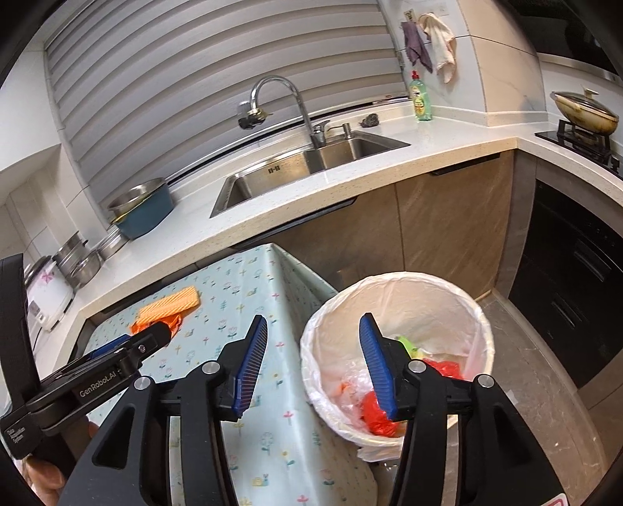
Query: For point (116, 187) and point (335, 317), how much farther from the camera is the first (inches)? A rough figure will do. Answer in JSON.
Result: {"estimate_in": 19}
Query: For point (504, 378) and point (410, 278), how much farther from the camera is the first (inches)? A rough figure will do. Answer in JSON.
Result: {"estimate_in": 12}
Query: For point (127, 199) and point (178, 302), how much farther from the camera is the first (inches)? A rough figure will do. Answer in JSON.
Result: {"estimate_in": 14}
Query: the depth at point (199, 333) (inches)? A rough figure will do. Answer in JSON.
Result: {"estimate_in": 14}
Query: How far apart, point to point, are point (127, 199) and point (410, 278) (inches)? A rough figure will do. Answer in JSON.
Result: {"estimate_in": 41}
